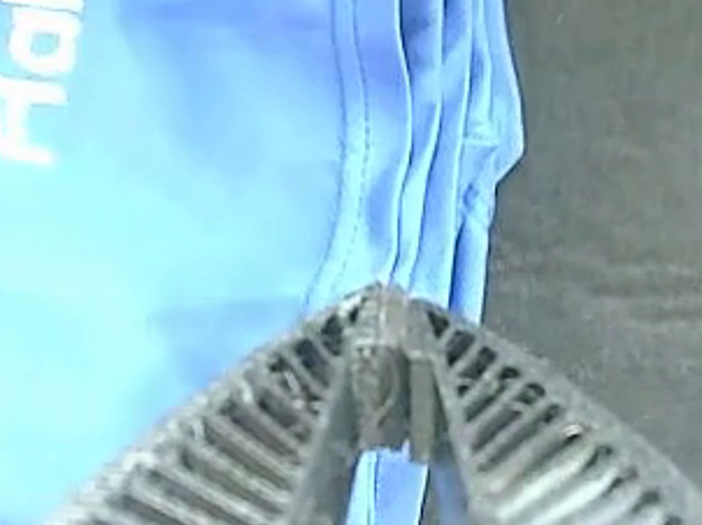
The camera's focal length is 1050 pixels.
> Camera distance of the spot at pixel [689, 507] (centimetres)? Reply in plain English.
Roughly 9.0 centimeters.
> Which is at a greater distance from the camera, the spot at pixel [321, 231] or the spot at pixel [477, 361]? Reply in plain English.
It would be the spot at pixel [321, 231].
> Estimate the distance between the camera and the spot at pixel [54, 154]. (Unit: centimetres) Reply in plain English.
Somewhere near 24.8 centimeters.
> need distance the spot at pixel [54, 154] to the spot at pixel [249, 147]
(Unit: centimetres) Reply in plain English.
Roughly 4.4 centimeters.
